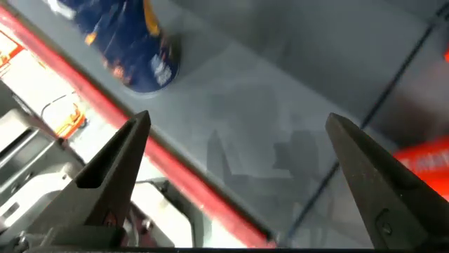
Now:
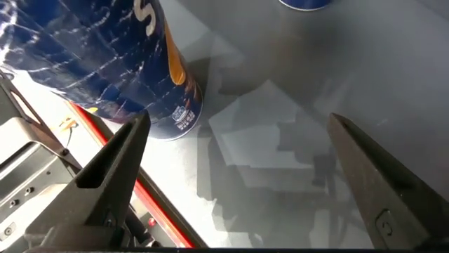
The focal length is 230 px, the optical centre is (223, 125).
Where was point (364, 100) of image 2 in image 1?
[310, 55]
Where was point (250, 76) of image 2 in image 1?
[217, 44]
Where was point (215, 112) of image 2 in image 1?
[189, 72]
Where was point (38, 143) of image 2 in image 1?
[35, 131]
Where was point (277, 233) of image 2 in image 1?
[246, 159]
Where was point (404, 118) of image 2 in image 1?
[342, 65]
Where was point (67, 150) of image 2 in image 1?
[63, 137]
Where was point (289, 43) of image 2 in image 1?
[247, 17]
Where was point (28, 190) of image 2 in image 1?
[28, 174]
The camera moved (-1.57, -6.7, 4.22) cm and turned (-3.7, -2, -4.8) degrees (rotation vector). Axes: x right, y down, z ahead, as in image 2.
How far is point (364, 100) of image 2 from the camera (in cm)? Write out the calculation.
In image 1: (310, 55)
Lens distortion: small
Corrected for the turn = (310, 55) rotated by (3.7, 2, 4.8) degrees = (328, 46)
Parallax in y = 46 - 100 = -54 px
Pixels from centre = 46 - 125 = -79 px
Depth = (focal length * move down - pixels from centre * move ahead) / parallax = (230 * (-6.7) - (-79) * 4.22) / (-54) = (-1541 - (-333.38)) / (-54) = -1207.62 / (-54) = 22.4 cm
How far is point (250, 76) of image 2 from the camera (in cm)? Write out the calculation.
In image 1: (217, 44)
Lens distortion: small
Corrected for the turn = (217, 44) rotated by (3.7, 2, 4.8) degrees = (233, 27)
Parallax in y = 27 - 76 = -49 px
Pixels from centre = 27 - 125 = -98 px
Depth = (focal length * move down - pixels from centre * move ahead) / parallax = (230 * (-6.7) - (-98) * 4.22) / (-49) = (-1541 - (-413.56)) / (-49) = -1127.44 / (-49) = 23.0 cm
